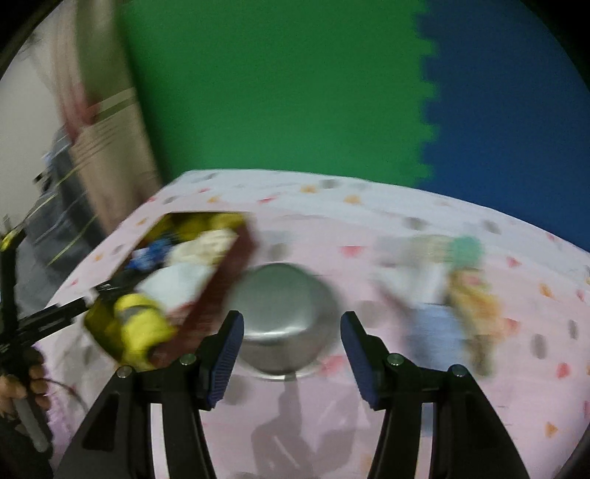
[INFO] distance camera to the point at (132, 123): 467mm
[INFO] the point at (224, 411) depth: 164mm
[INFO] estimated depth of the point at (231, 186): 462mm
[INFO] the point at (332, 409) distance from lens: 154mm
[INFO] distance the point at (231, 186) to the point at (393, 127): 342mm
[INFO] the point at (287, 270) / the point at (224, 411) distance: 149mm
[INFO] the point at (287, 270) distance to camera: 217mm
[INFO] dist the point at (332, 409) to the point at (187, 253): 246mm
